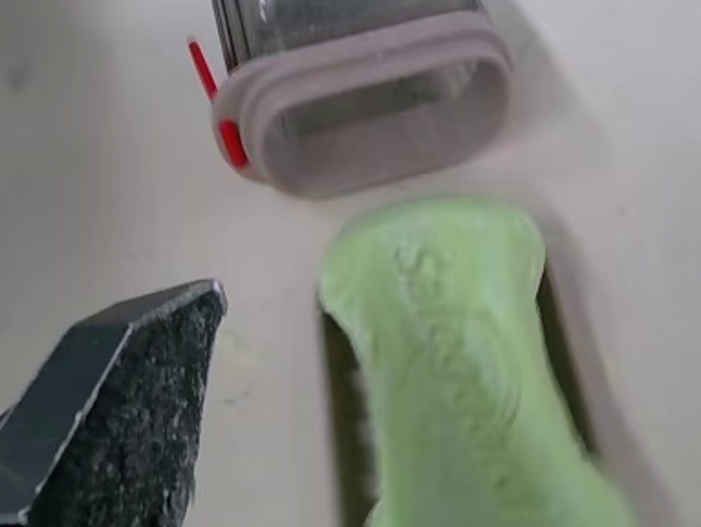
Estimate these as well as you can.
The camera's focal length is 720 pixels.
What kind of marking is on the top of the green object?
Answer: Faint, molded lettering
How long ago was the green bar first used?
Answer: The photo can't show when the green bar was first used.
The spot at pixel (482,354) or the spot at pixel (92,57), which one's closer?
Answer: The spot at pixel (482,354)
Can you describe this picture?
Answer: A light green bar of soap sits over a dark, rectangular holder on a pale surface, with a clear and grayish object with red parts above it and a dark gripper finger at the lower left.
Tell me the distance between the spot at pixel (573,149) and the soap @ (473,416).
Answer: 9 centimetres
